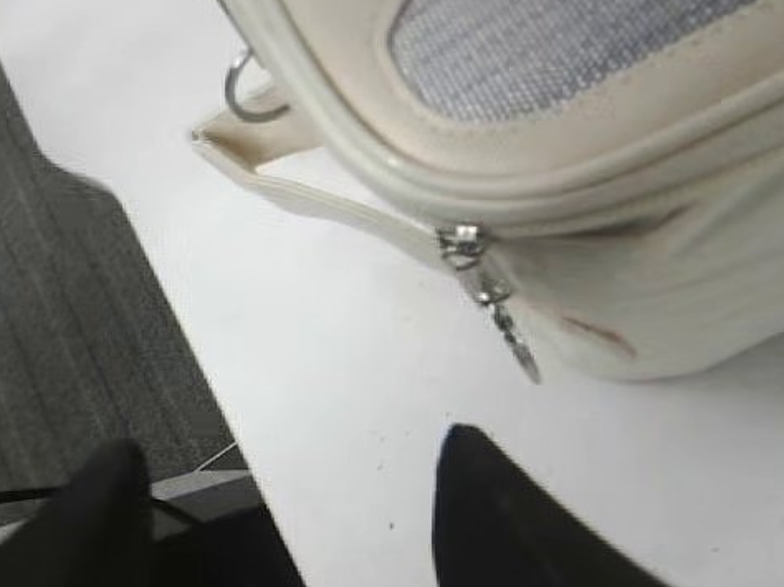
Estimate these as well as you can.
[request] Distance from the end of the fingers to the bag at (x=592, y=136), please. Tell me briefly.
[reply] Distance from the fingertips to the bag at (x=592, y=136): 6.9 centimeters.
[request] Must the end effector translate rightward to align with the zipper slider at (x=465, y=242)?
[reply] Yes
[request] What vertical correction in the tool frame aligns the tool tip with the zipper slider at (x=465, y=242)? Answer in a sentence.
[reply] To bring the jaws onto the zipper slider at (x=465, y=242) vertically in the wrist view, the gripper should travel 3.1 centimeters up.
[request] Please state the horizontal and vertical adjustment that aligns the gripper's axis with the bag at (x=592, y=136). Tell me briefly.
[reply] Move 4.4 centimeters right and 5.0 centimeters up.
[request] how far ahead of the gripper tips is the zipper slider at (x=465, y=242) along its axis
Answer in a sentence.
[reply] In the gripper's forward direction, the gap from the tips to the zipper slider at (x=465, y=242) measures 2.8 centimeters.
